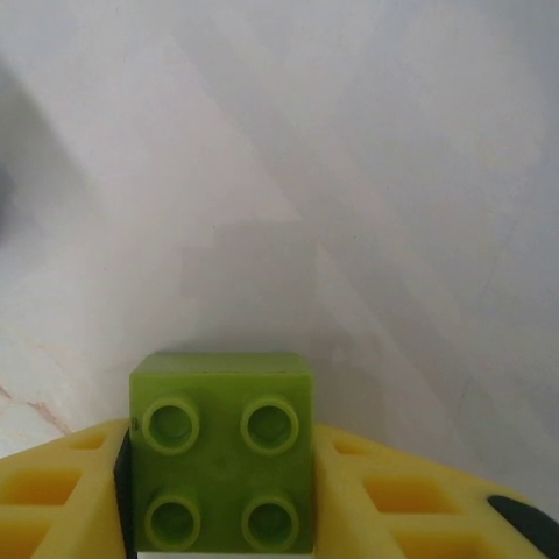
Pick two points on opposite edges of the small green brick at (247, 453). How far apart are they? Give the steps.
True size ~ 3.0 cm
Endpoints: (133, 453), (311, 453)
Size in the image = 311 - 133 = 178 px
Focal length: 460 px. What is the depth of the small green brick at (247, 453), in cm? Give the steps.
Depth = focal length * true size / size in the image = 460 * 3.0 / 178 = 7.8 cm
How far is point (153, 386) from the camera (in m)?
0.078
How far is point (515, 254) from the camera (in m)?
0.091
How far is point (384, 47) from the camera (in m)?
0.092
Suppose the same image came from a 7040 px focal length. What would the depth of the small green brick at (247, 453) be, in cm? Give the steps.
Depth = focal length * true size / size in the image = 7040 * 3.0 / 178 = 118.7 cm
